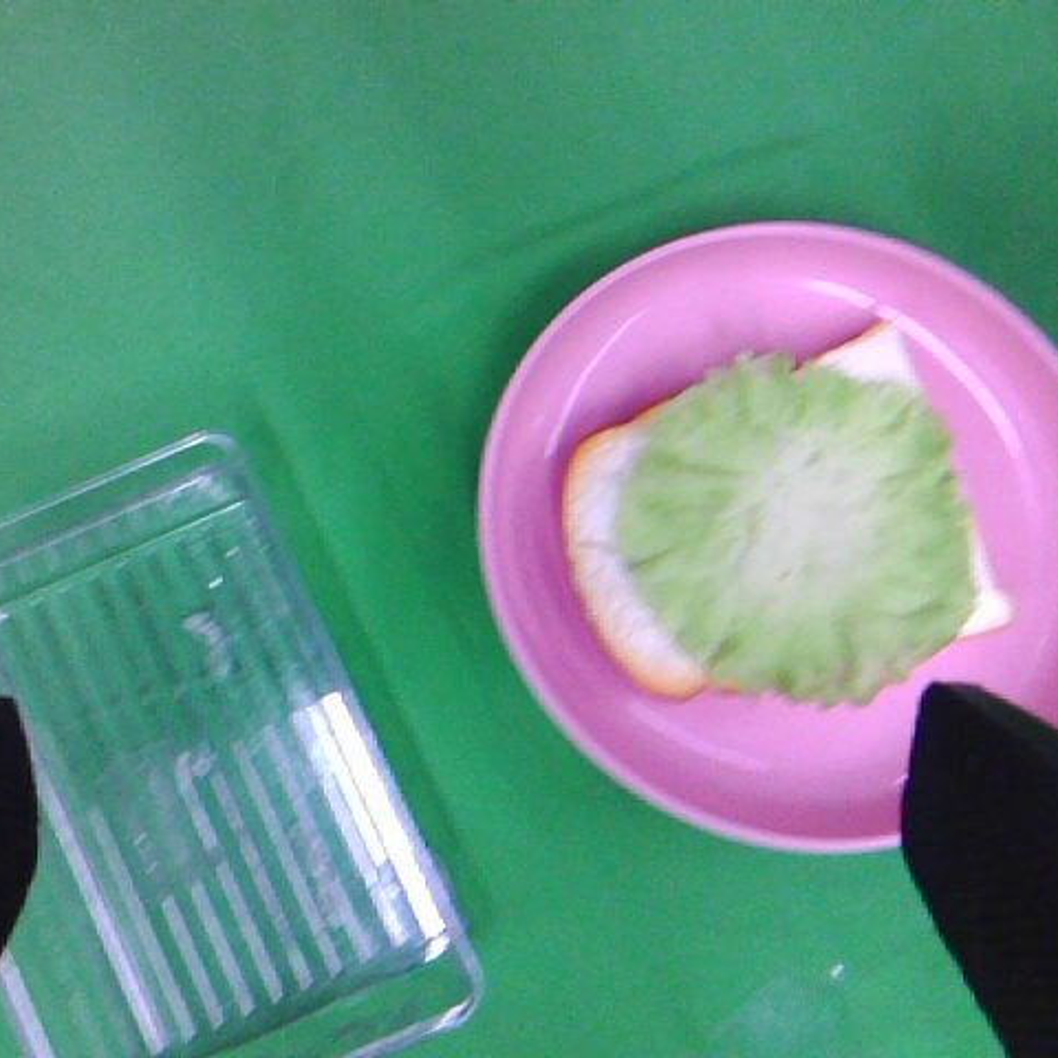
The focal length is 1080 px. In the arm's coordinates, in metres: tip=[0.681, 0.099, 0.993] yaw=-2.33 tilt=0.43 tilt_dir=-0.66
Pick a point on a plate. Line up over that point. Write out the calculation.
Plate: pixel (761, 770)
Going straight down, the gripper lands at: (484, 620)
Gap right in the picture: about 0.094 m
Gap up in the picture: about -0.047 m
Picture right, in the arm's axes = (cos(yaw), sin(yaw)) = (cos(-2.33), sin(-2.33)) = (-0.688, -0.725)
Picture up, in the arm's axes = (-sin(yaw), cos(yaw)) = (0.725, -0.688)
Move = gap right * picture right + gap up * picture up = 0.094 * (-0.688, -0.725) + (-0.047) * (0.725, -0.688) = (-0.099, -0.036) m
New position = tip + move = (0.681, 0.099) + (-0.099, -0.036) = (0.582, 0.063) m
Distance to move = sqrt((-0.099)^2 + (-0.036)^2) = 0.105 m
Already lined up (within 0.02 m)? 0.105 >= 0.02, so no
